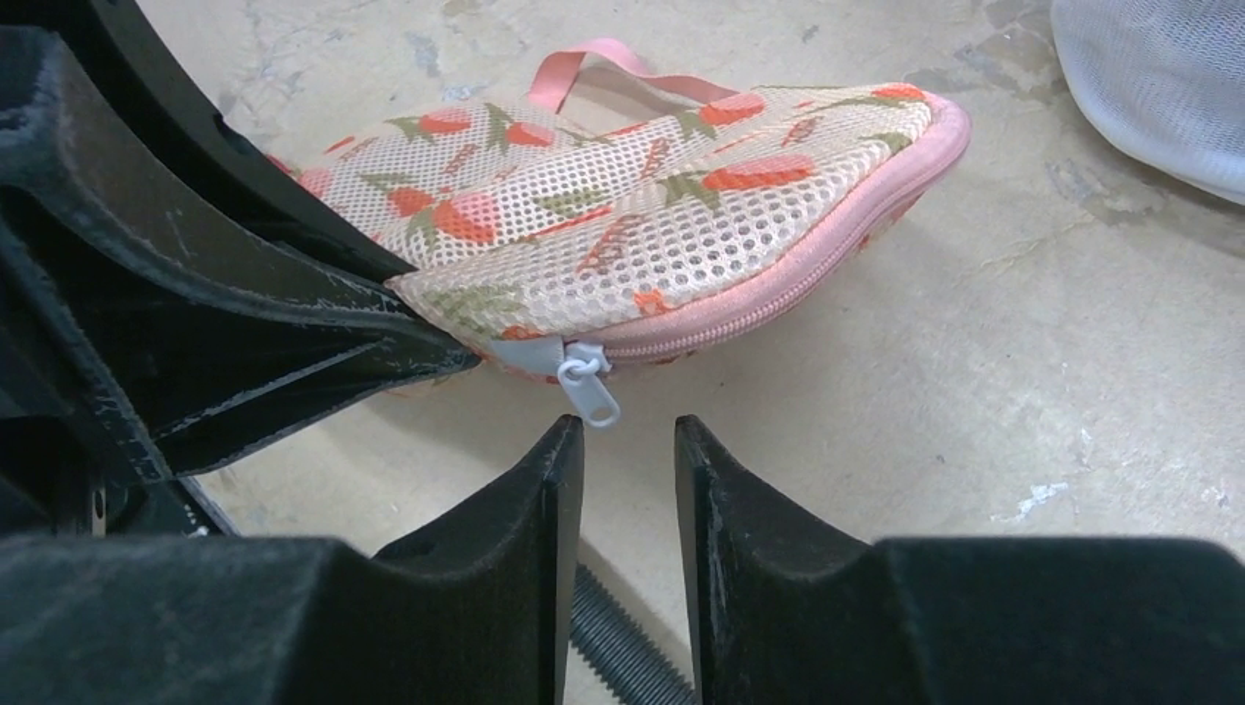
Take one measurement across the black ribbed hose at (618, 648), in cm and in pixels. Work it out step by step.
Real size ≈ 2.4 cm
Endpoints: (593, 671), (641, 629)
Size in pixels = √((641 − 593)² + (671 − 629)²) = 64 px
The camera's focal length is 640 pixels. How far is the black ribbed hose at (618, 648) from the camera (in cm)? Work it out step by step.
Depth = focal length × real size / size in pixels = 640 × 2.4 / 64 = 24.0 cm
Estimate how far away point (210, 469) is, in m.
0.147
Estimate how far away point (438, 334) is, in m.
0.160
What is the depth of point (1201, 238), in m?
0.248
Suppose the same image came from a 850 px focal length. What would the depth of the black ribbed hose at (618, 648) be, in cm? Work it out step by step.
Depth = focal length × real size / size in pixels = 850 × 2.4 / 64 = 31.9 cm
